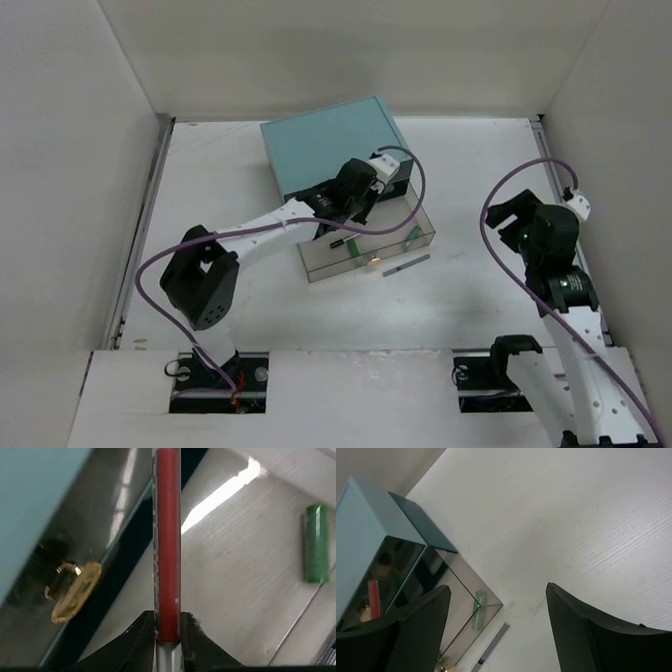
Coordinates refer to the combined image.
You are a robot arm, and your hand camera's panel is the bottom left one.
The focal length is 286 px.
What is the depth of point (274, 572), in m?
0.264
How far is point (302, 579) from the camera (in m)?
0.261
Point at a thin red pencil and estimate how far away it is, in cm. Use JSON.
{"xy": [166, 539], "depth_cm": 12.3}
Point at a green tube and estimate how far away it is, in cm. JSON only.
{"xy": [317, 543], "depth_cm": 24.5}
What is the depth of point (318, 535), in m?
0.244
